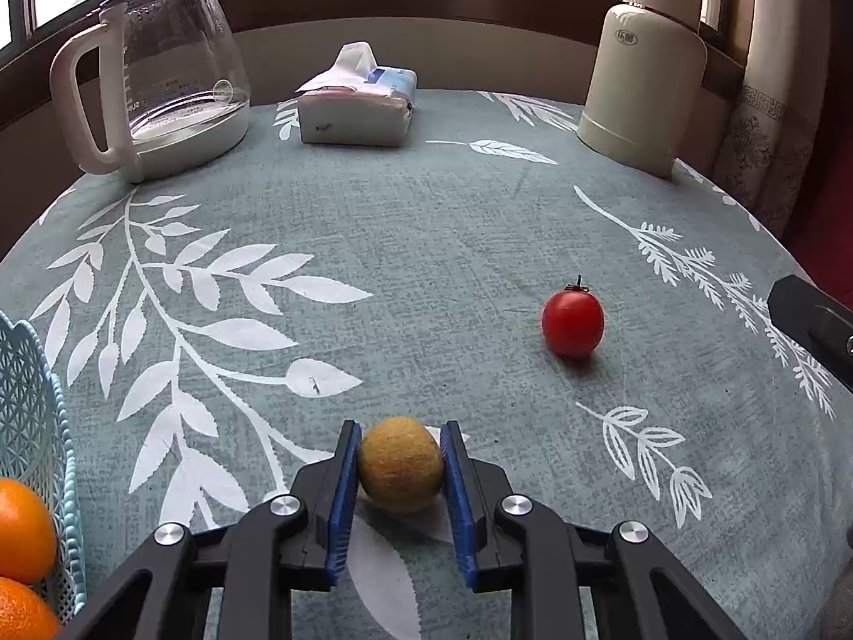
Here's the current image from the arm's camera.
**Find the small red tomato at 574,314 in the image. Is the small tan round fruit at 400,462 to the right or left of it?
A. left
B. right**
A

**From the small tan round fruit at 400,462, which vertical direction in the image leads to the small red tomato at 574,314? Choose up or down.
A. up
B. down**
A

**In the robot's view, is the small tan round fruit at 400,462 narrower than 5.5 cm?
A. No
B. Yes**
B

